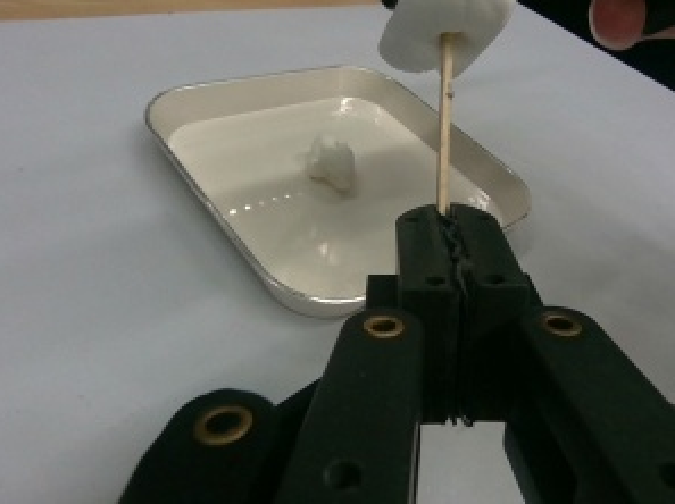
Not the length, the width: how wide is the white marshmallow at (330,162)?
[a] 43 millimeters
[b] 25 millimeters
[b]

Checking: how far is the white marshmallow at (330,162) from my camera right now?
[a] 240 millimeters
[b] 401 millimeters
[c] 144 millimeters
[a]

